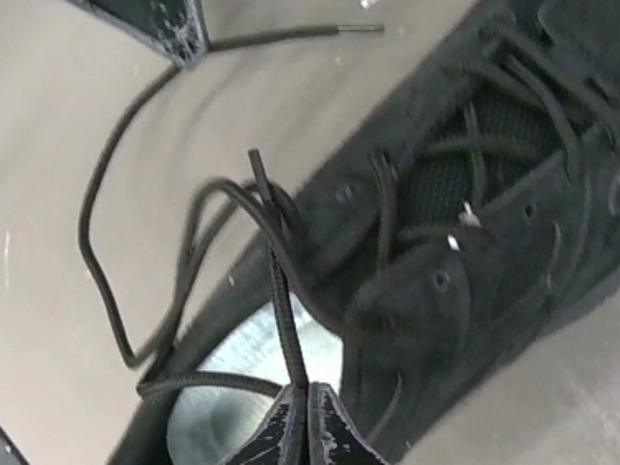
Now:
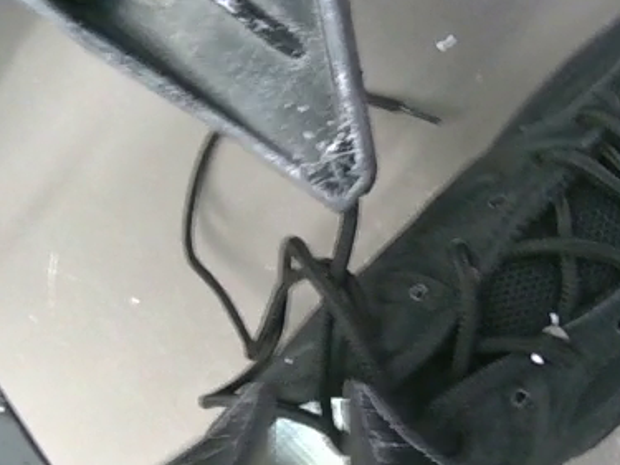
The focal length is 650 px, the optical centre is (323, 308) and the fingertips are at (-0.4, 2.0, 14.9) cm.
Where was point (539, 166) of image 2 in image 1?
[447, 76]
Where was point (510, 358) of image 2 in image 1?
[428, 244]
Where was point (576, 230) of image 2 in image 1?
[483, 130]
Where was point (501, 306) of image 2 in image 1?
[420, 202]
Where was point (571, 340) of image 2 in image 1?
[483, 226]
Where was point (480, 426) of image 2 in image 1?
[404, 309]
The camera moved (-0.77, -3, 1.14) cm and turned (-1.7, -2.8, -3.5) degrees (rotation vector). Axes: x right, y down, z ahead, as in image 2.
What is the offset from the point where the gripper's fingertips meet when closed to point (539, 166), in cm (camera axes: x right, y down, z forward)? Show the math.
In image 1: (447, 76)
Lens distortion: small
Without the rotation = (447, 76) rotated by (1.7, 2.8, 3.5) degrees = (497, 60)
Parallax in y = 60 − 166 = -106 px
Pixels from centre = 60 − 308 = -248 px
Depth = (focal length × move down − pixels from centre × move ahead) / parallax = (650 × (-3) − (-248) × 1.14) / (-106) = (-1950 − (-282.72)) / (-106) = -1667.28 / (-106) = 15.7 cm
Right of the camera = (x − centre x) × depth / focal length = (539 − 323) × 15.7 / 650 = 5.2 cm
Down from the camera = (y − centre y) × depth / focal length = (166 − 308) × 15.7 / 650 = -3.4 cm
From the fingertips = (right, down, depth) − fingertips = (5.2, -3.4, 15.7) − (-0.4, 2.0, 14.9) = (5.6, -5.4, 0.8) cm
Between the fingers? no
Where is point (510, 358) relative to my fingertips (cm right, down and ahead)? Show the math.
In image 1: (428, 244)
Lens distortion: small
Without the rotation = (428, 244) rotated by (1.7, 2.8, 3.5) degrees = (466, 231)
Parallax in y = 231 − 358 = -127 px
Pixels from centre = 231 − 308 = -77 px
Depth = (focal length × move down − pixels from centre × move ahead) / parallax = (650 × (-3) − (-77) × 1.14) / (-127) = (-1950 − (-87.78)) / (-127) = -1862.22 / (-127) = 14.7 cm
Right of the camera = (x − centre x) × depth / focal length = (510 − 323) × 14.7 / 650 = 4.2 cm
Down from the camera = (y − centre y) × depth / focal length = (358 − 308) × 14.7 / 650 = 1.1 cm
From the fingertips = (right, down, depth) − fingertips = (4.2, 1.1, 14.7) − (-0.4, 2.0, 14.9) = (4.6, -0.9, -0.2) cm
Between the fingers? maybe
